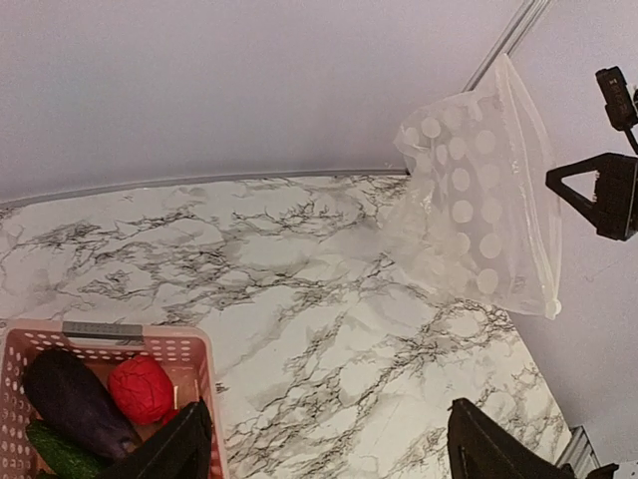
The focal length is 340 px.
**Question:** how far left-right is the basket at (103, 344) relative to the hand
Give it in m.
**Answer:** 0.213 to the left

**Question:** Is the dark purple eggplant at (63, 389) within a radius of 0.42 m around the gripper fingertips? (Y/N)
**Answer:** Y

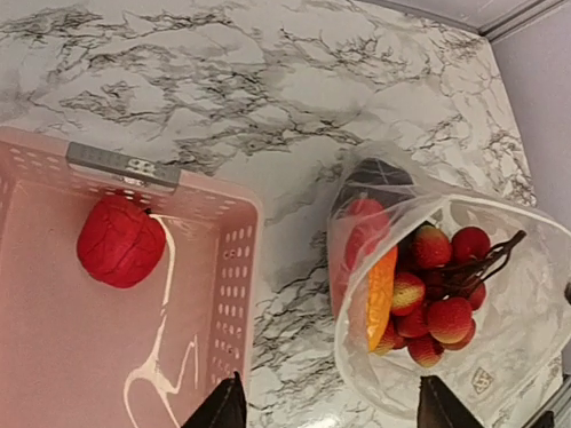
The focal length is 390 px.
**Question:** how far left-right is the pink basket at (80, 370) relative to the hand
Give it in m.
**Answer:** 0.199 to the left

